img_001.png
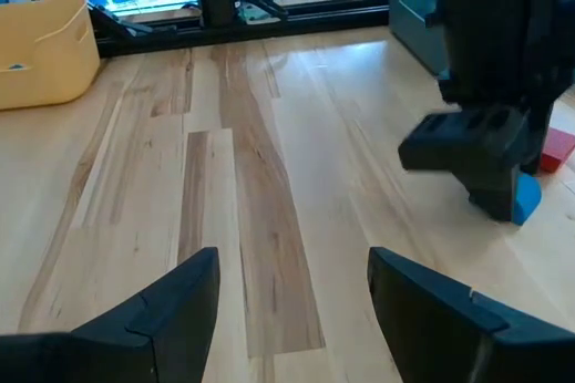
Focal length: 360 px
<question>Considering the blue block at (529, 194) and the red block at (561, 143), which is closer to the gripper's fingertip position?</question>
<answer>The blue block</answer>
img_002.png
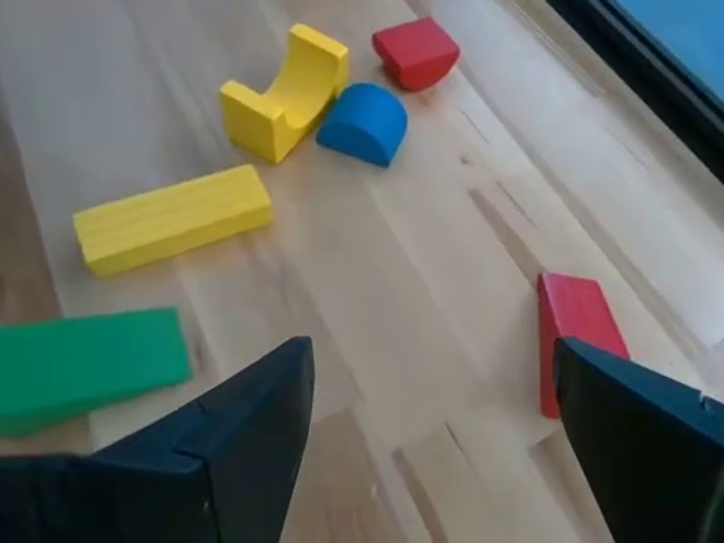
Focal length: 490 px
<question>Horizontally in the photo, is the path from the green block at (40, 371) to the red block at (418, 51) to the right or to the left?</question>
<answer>Right</answer>
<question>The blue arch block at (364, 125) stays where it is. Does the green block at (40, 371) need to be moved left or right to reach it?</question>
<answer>Right</answer>
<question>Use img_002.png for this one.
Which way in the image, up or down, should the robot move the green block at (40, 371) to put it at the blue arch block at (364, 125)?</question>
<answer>Up</answer>
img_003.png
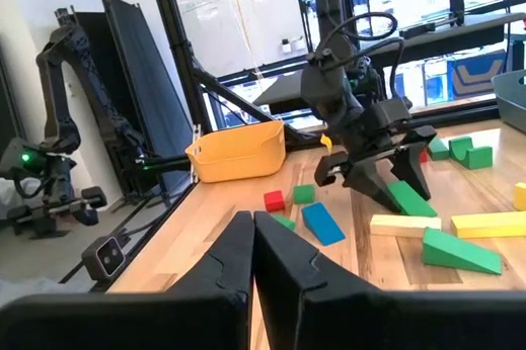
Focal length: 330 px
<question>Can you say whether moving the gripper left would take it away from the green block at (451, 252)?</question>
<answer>Yes</answer>
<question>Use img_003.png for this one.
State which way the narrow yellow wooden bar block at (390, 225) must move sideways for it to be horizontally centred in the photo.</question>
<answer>Left</answer>
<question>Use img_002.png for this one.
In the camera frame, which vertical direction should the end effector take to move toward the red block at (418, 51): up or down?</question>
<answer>Up</answer>
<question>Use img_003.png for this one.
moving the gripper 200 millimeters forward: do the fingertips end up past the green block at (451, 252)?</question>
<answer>Yes</answer>
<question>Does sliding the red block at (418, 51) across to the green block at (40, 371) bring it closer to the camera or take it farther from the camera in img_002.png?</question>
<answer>Closer</answer>
